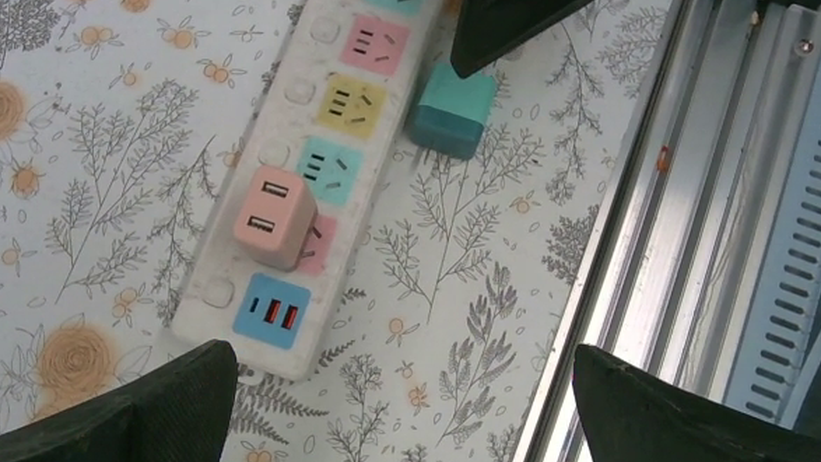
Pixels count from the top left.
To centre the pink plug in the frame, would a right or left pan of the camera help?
left
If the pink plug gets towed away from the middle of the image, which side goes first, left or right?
left
